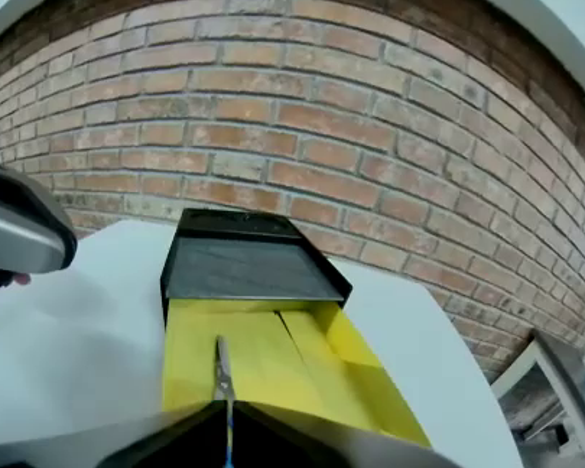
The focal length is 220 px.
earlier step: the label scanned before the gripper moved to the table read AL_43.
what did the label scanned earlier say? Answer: it read AL_43
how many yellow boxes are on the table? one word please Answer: one
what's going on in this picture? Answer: a yellow box with a black part at its far end sits on a white table by a brick wall, with a pointed metal tool over the box.
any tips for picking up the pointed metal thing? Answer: keep clear of the sharp-looking tip and grip it away from that end.
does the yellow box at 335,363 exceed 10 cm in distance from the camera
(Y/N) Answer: Y
